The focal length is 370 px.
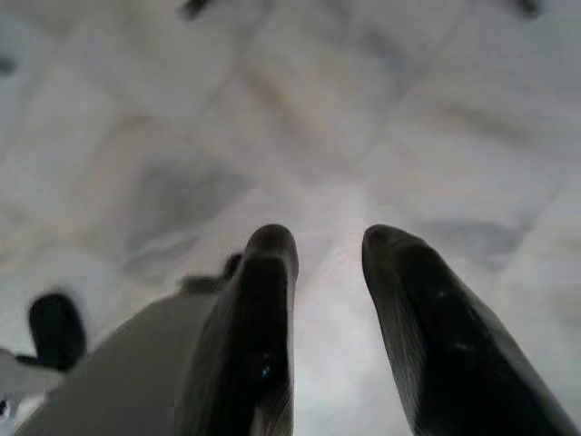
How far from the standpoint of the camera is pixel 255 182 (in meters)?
0.65

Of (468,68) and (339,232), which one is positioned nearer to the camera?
(339,232)

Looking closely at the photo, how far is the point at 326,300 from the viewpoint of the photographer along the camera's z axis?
0.64 meters

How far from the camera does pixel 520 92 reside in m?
0.86

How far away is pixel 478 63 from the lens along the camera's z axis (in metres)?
0.84

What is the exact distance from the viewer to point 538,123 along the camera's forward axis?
855 mm

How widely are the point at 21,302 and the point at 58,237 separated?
0.13 metres

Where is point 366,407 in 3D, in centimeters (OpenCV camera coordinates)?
(12.9, 33.0, 62.5)

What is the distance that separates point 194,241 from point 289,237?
57.7cm

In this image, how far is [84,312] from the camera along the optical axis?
638mm

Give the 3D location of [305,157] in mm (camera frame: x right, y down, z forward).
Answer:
(25, -101, 651)

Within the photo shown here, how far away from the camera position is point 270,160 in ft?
2.13

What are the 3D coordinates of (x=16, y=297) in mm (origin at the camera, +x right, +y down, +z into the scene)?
(-482, 145, 638)

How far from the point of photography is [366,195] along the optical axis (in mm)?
655

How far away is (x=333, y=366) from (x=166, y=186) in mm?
428

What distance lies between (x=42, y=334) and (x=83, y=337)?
6.2 cm

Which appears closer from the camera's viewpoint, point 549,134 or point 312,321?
point 312,321

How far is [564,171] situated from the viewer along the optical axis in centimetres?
82.6

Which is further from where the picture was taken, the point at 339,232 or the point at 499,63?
the point at 499,63

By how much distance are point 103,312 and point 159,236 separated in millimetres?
165

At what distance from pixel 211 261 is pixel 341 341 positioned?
266mm
